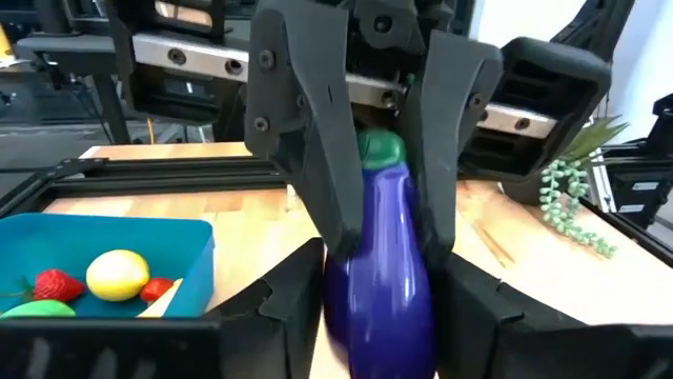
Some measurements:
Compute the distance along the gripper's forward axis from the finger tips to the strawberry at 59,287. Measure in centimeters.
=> Estimated 13.8 centimeters.
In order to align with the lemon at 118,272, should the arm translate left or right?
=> Left, I think.
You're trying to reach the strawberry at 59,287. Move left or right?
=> Confirmed: left.
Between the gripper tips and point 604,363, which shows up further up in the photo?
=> In the photo, the gripper tips appear further up.
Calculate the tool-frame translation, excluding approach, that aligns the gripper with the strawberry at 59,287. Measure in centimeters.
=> Go 24.3 centimeters left and 11.4 centimeters down.
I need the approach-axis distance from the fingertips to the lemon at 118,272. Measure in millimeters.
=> 142 millimeters in the pointing direction.
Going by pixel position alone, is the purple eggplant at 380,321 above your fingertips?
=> No.
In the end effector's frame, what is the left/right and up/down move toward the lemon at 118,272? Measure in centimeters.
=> Move 19.3 centimeters left and 10.1 centimeters down.
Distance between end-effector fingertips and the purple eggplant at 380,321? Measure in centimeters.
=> Approximately 3.8 centimeters.
